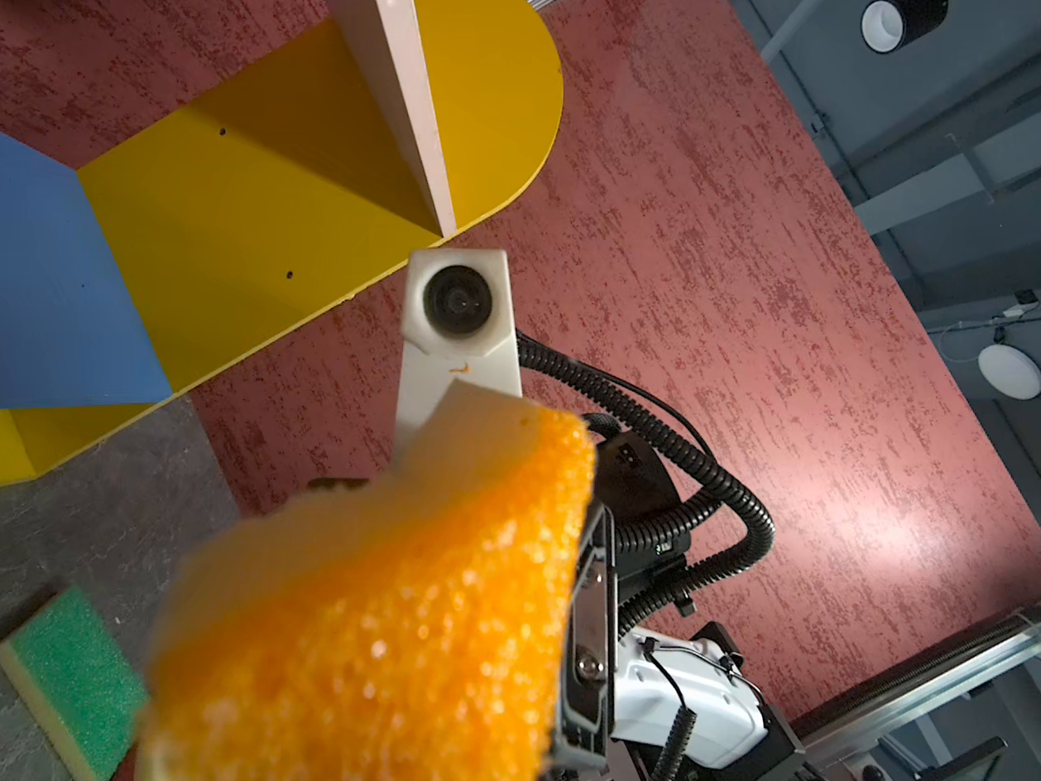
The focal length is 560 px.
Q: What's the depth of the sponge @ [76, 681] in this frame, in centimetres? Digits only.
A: 40.4
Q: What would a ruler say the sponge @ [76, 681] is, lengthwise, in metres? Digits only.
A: 0.117
